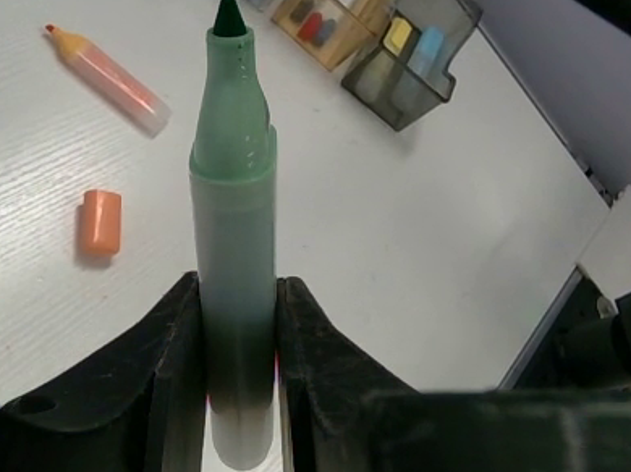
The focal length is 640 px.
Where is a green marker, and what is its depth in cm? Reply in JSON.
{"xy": [233, 160], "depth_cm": 9.8}
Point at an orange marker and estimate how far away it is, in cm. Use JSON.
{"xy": [86, 59], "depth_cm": 43.3}
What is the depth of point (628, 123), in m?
0.73
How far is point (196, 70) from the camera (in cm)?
49.3
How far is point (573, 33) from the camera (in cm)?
72.5
